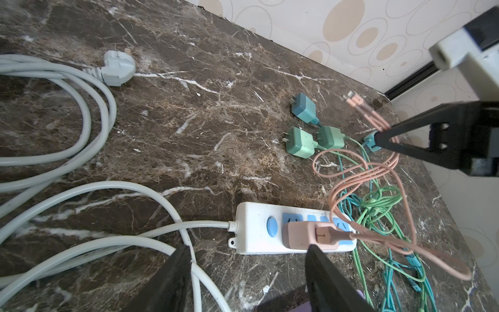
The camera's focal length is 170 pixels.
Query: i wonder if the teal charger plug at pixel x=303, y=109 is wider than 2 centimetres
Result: Yes
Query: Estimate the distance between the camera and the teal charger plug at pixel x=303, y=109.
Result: Somewhere near 33.9 centimetres.
